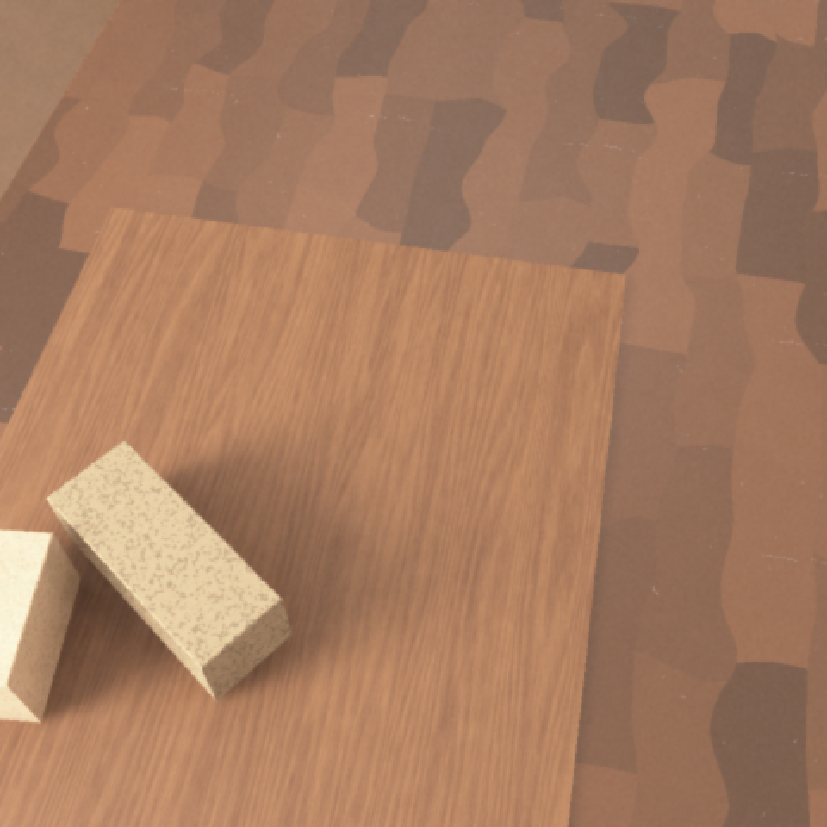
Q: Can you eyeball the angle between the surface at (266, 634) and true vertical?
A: About 0 degrees
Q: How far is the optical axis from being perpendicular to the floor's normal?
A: About 56 degrees
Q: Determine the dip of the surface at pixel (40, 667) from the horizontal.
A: About 90 degrees
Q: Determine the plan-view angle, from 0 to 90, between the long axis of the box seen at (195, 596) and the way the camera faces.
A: About 44 degrees
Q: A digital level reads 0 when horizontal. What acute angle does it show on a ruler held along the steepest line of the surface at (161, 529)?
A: About 0 degrees
